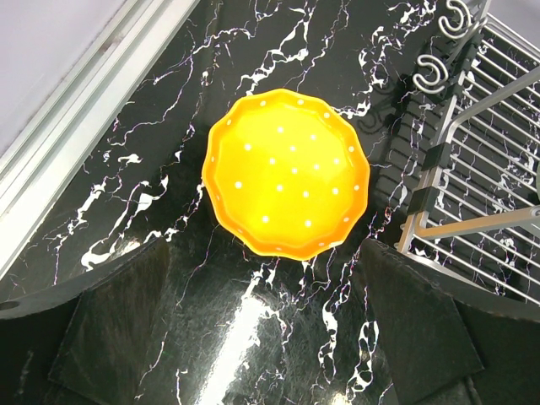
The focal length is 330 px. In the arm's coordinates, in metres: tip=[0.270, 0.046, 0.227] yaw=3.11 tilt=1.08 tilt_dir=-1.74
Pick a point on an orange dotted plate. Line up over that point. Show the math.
Orange dotted plate: at (285, 169)
Where the gripper would land: (216, 261)
Offset right in the image: about 0.074 m
Offset up in the image: about 0.106 m
Image right, in the arm's axes = (cos(yaw), sin(yaw)) = (cos(3.11), sin(3.11)) = (-1.000, 0.032)
Image up, in the arm's axes = (-sin(yaw), cos(yaw)) = (-0.032, -1.000)
Move = offset right * image right + offset up * image up = 0.074 * (-1.000, 0.032) + 0.106 * (-0.032, -1.000) = (-0.077, -0.104) m
New position = tip + move = (0.270, 0.046) + (-0.077, -0.104) = (0.193, -0.058) m
Distance to move = sqrt((-0.077)^2 + (-0.104)^2) = 0.129 m
Lined up before the move (within 0.02 m)? 0.129 >= 0.02, so no
